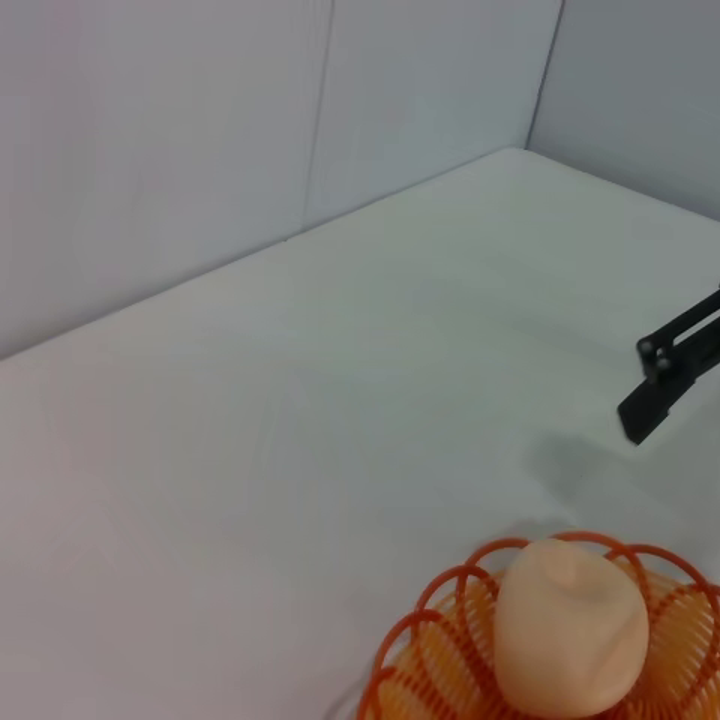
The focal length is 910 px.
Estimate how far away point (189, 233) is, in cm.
54.7
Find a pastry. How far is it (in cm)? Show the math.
Position in the image: (572, 633)
Edges: (492, 629), (648, 629)
Size in pixels = 648 - 492 = 156 px
True size ≈ 5.7 cm
Depth = focal length * true size / size in pixels = 910 * 5.7 / 156 = 33.2 cm
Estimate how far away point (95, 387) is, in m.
0.456
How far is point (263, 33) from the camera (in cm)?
52.8
